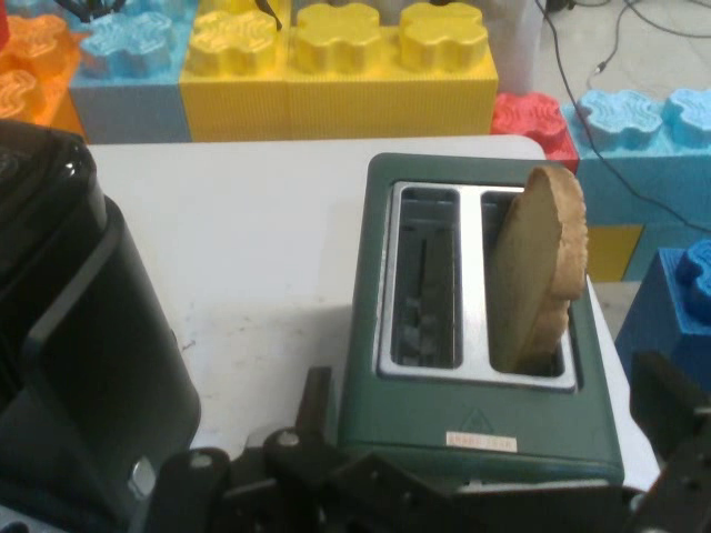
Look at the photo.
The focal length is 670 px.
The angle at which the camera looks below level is 47°.
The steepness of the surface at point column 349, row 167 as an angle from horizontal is 0°.
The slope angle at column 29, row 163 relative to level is 9°.
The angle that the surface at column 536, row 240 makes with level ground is 81°.
